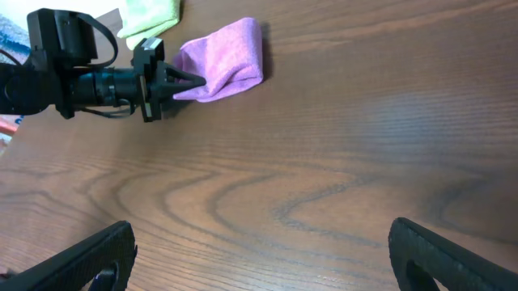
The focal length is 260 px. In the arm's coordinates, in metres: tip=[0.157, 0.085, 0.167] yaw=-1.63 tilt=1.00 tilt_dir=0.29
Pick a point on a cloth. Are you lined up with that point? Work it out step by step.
Cloth: at (220, 56)
Spot straight below the gripper: (350, 265)
Gap right in the picture ≈ -0.135 m
Gap up in the picture ≈ 0.278 m
Picture right, in the arm's axes = (cos(yaw), sin(yaw)) = (cos(-1.63), sin(-1.63)) = (-0.059, -0.998)
Picture up, in the arm's axes = (-sin(yaw), cos(yaw)) = (0.998, -0.059)
Move = gap right × picture right + gap up × picture up = -0.135 × (-0.059, -0.998) + 0.278 × (0.998, -0.059) = (0.285, 0.118) m
New position = tip + move = (0.157, 0.085) + (0.285, 0.118) = (0.442, 0.203) m
Distance to move = √(0.285² + 0.118²) = 0.308 m
Lined up (within 0.02 m)? 0.308 ≥ 0.02, so no
